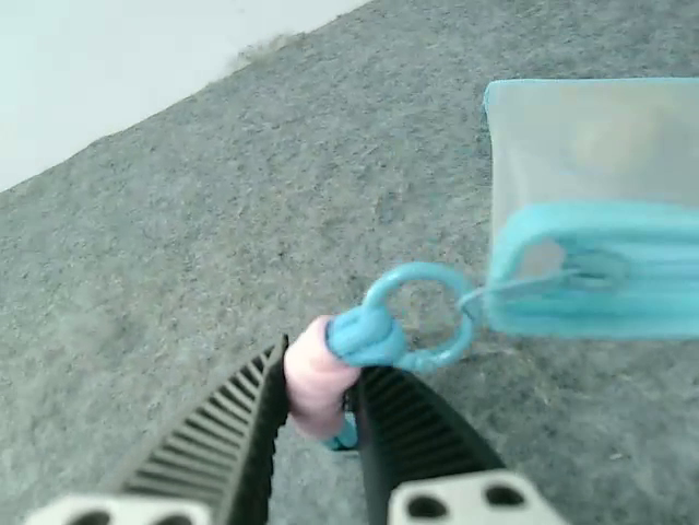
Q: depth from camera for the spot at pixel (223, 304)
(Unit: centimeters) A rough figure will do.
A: It's 24 cm away.
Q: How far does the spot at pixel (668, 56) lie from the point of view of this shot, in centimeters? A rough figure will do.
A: 24 cm from the camera.
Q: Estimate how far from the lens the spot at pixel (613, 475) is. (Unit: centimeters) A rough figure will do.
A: The camera is 16 cm from the spot at pixel (613, 475).
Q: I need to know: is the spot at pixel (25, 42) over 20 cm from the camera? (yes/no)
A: Yes
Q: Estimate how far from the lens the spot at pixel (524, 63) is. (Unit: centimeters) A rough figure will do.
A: Somewhere near 27 cm.
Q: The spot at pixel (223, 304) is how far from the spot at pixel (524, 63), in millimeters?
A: approx 204 mm
